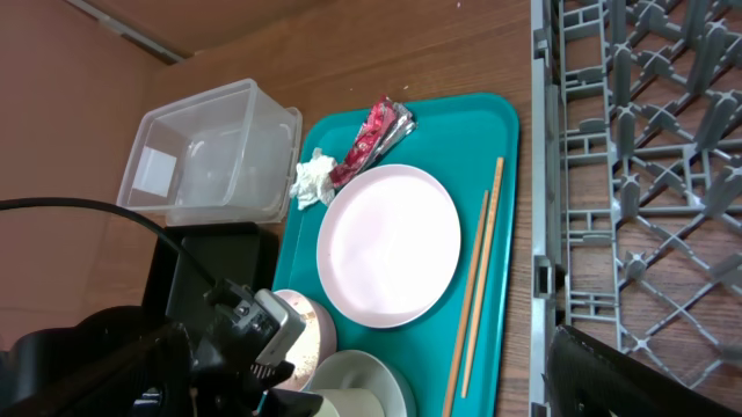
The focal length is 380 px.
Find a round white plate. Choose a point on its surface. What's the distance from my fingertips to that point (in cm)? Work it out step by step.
Where the fingertips would meet: pixel (366, 345), depth ≈ 9.5 cm
Round white plate: pixel (390, 231), depth ≈ 44.2 cm
Ahead = object depth - fingertip depth = 44.2 - 9.5 = 34.7 cm
Right of the fingertips ≈ 2.7 cm
Down from the fingertips ≈ -0.7 cm
Distance = √(ahead² + right² + down²) = √(34.7² + 2.7² + (-0.7)²) = 34.8 cm
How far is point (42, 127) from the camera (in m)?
0.804
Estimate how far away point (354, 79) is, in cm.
55.9
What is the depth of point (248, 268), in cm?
56.6
